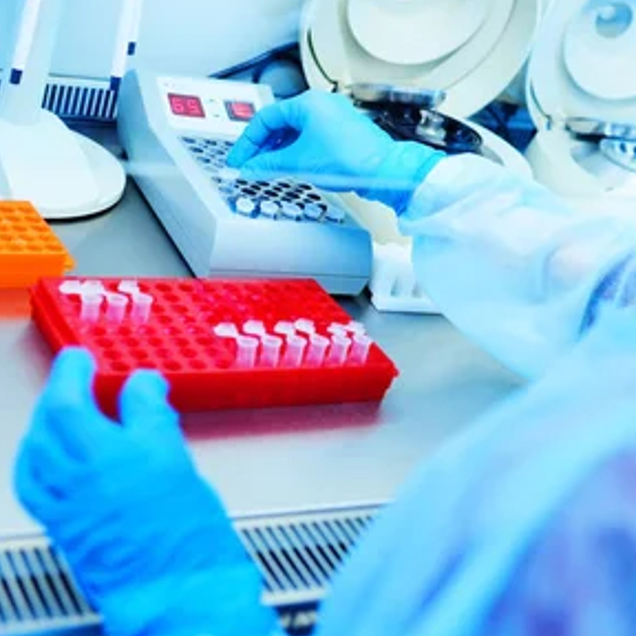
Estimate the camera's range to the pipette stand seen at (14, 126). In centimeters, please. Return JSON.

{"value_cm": 132.8}

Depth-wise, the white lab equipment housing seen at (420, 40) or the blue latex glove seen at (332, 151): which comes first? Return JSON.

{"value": "blue latex glove"}

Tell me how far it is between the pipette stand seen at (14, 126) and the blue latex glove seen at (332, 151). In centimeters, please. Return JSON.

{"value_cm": 23.0}

